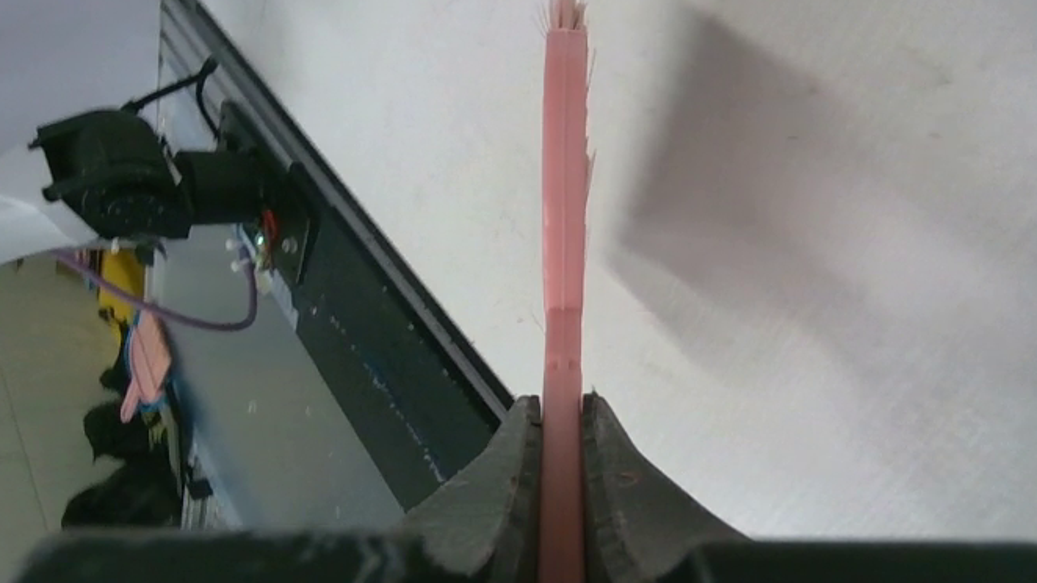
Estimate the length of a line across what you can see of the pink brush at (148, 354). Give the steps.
Actual span ≈ 12.1 cm
Opposite edges: (144, 403), (152, 316)
Apparent span = sqrt((152 - 144)^2 + (403 - 316)^2) = 87 px
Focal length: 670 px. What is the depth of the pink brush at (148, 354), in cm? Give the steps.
Distance from the camera = focal length * actual span / apparent span = 670 * 12.1 / 87 = 93.2 cm
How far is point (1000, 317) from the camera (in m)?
0.20
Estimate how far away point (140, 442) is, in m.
2.59
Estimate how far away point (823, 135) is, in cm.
23.4
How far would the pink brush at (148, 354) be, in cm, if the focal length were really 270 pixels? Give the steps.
Distance from the camera = focal length * actual span / apparent span = 270 * 12.1 / 87 = 37.6 cm
